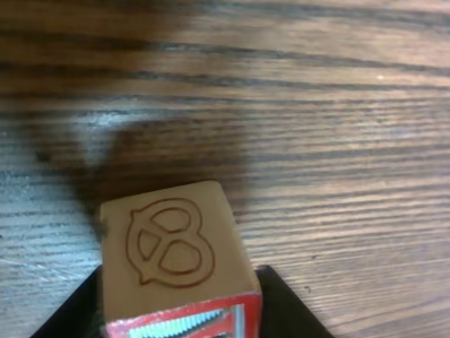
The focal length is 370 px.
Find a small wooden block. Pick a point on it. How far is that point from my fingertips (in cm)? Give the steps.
Where the fingertips would meet: at (175, 284), depth ≈ 9.5 cm
Small wooden block: at (181, 288), depth ≈ 7.2 cm
Forward = object depth − fingertip depth = 7.2 − 9.5 = -2.3 cm
Right of the fingertips ≈ 0.1 cm
Down from the fingertips ≈ -0.7 cm
Distance = √(forward² + right² + down²) = √((-2.3)² + 0.1² + (-0.7)²) = 2.4 cm
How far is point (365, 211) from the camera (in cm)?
11.3
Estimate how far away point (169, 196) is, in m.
0.088
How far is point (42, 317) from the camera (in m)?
0.115
